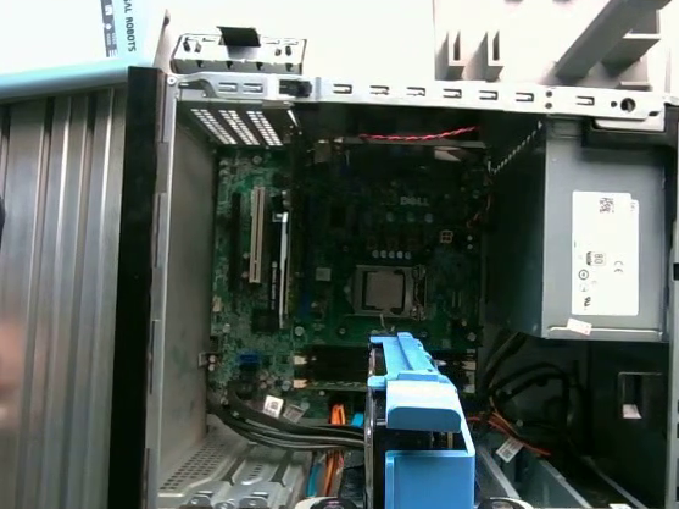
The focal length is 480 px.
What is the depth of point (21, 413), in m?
0.45
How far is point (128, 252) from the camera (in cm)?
28.0
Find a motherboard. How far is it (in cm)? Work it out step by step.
Position in the image: (346, 244)
Opposite edges: (213, 269), (480, 279)
Size in pixels = √((480 − 213)² + (279 − 269)²) = 267 px
Actual size ≈ 24.4 cm
Distance = focal length × actual size ÷ size in pixels = 480 × 24.4 ÷ 267 = 43.9 cm
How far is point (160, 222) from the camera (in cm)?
28.6
